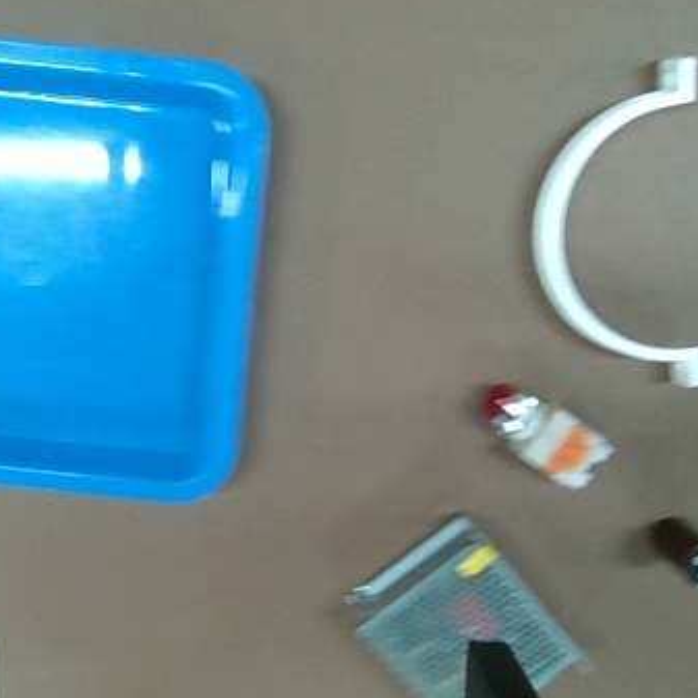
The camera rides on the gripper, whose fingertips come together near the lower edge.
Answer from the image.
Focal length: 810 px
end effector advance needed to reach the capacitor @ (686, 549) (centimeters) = 33.2
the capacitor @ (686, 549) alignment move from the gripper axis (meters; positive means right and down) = 0.265, 0.073
